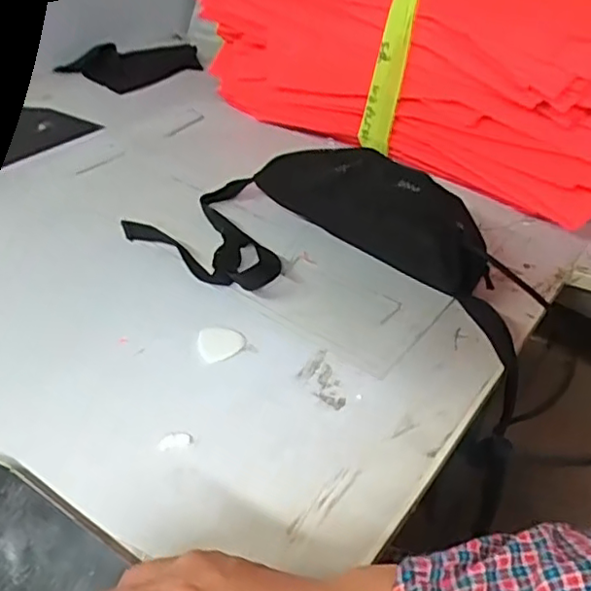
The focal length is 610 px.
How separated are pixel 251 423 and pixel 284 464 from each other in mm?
45

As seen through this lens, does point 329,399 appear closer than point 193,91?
Yes

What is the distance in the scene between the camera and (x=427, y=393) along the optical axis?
1.683 feet

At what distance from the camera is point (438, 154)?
0.769m

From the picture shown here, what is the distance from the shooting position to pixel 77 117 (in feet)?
2.992

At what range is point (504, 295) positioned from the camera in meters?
0.613

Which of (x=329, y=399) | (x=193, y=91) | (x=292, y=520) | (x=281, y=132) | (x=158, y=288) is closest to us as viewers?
(x=292, y=520)

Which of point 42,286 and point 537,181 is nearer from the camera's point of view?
point 42,286

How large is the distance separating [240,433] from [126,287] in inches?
8.92

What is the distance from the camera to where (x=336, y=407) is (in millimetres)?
502

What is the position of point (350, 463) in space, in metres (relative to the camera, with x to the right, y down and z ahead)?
(0.041, 0.125, 0.455)

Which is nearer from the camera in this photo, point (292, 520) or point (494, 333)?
point (292, 520)

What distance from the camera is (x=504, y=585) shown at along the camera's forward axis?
0.989 ft

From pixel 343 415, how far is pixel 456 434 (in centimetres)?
8.8

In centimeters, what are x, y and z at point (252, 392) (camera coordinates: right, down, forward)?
(-3.6, 8.1, 51.0)

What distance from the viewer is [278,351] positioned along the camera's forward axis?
0.552 m

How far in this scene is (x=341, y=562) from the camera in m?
0.400

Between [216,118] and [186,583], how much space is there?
770mm

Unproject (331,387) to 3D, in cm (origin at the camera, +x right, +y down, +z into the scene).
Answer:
(3.1, 7.7, 51.5)

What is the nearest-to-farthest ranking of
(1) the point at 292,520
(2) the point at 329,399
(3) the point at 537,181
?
1. (1) the point at 292,520
2. (2) the point at 329,399
3. (3) the point at 537,181

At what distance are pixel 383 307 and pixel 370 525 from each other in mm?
228

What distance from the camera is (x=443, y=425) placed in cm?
48.7

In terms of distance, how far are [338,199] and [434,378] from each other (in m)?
0.205
